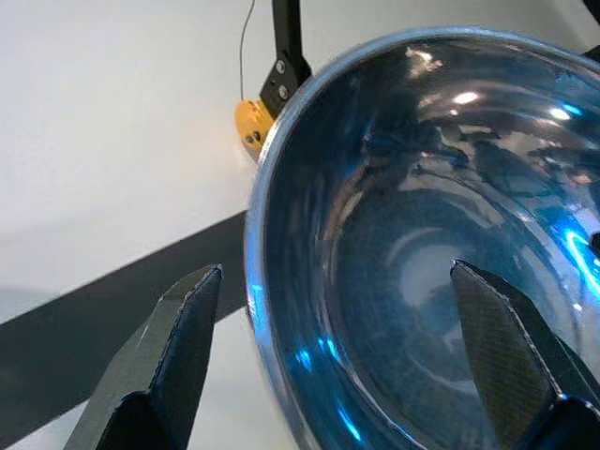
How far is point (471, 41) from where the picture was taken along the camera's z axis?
6.94 inches

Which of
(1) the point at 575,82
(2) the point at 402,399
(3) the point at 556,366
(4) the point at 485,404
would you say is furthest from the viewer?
(1) the point at 575,82

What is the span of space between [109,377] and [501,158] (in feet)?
0.681

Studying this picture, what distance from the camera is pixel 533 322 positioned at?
7.6 cm

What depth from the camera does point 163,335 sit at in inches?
2.95

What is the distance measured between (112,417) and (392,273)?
13.4 centimetres

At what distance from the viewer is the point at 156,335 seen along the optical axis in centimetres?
7.6

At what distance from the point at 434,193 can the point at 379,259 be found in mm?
40

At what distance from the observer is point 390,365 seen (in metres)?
0.155

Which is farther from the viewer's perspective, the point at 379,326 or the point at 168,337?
the point at 379,326

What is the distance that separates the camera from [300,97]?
14.1 cm

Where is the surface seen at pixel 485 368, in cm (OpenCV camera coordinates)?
(4.4, 3.5, 9.2)

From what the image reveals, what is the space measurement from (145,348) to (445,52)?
0.177 metres

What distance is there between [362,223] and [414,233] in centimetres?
2.4

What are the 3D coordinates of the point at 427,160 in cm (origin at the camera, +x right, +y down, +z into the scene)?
(6.6, -3.3, 20.2)

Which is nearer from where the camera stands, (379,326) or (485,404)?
(485,404)

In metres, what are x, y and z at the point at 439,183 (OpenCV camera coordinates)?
(0.070, -0.021, 0.197)

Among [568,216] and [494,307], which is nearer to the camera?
[494,307]

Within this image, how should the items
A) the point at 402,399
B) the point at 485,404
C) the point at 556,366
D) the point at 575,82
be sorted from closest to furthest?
the point at 556,366
the point at 485,404
the point at 402,399
the point at 575,82

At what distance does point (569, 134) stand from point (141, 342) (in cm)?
22.0

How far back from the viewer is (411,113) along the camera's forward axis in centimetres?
19.4

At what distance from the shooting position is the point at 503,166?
0.207 m

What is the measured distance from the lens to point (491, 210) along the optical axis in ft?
0.609
